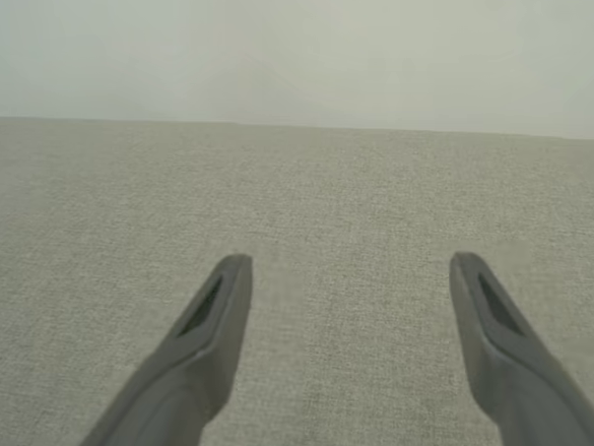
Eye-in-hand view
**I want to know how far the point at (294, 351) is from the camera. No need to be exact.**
0.22 meters

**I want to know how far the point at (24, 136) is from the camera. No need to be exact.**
0.45 meters

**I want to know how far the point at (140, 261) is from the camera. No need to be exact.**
0.28 meters

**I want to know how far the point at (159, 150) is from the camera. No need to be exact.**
0.40 meters

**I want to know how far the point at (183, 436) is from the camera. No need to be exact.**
0.08 meters

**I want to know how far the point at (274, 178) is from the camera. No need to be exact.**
0.34 meters

